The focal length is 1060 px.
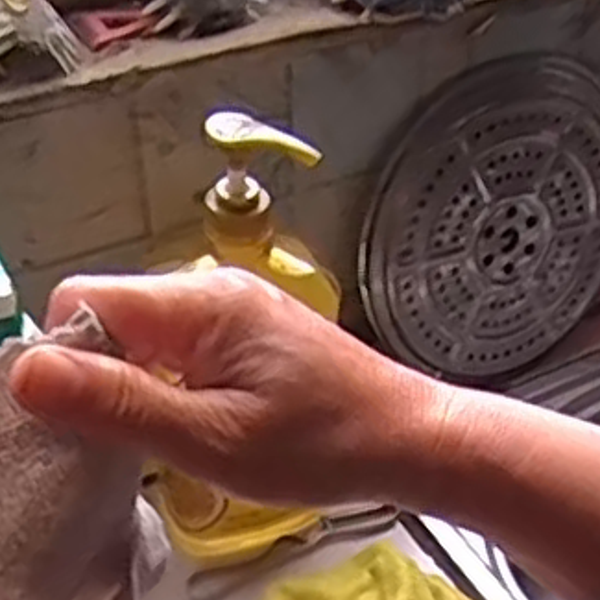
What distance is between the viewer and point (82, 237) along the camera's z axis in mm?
656

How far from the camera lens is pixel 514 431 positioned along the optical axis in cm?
30.9

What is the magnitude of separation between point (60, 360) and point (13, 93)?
1.137ft

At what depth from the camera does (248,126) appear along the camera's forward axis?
0.572m

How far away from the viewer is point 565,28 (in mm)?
759

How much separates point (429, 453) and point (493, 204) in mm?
519

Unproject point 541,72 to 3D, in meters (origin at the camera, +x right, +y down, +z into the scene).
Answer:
(0.174, -0.163, 0.765)

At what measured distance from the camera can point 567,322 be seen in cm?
88.1

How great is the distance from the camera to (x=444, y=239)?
78.5 centimetres

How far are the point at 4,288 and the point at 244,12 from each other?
0.245 meters

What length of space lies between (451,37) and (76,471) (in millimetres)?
488

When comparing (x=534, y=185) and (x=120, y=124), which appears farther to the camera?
(x=534, y=185)

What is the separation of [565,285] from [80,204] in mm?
414

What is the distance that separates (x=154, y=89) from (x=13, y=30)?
0.079 meters

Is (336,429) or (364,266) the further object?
(364,266)

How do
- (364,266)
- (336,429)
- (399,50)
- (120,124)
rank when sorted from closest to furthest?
(336,429) < (120,124) < (399,50) < (364,266)

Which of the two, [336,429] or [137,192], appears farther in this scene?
[137,192]

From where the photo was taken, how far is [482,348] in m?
0.835

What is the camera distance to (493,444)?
30.5cm

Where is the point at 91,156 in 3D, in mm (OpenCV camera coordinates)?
(-116, -80, 633)

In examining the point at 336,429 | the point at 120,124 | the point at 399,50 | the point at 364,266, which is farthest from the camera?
the point at 364,266

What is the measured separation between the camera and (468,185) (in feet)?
2.546

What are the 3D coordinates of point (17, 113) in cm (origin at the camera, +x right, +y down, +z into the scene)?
(-14.7, -9.7, 59.5)
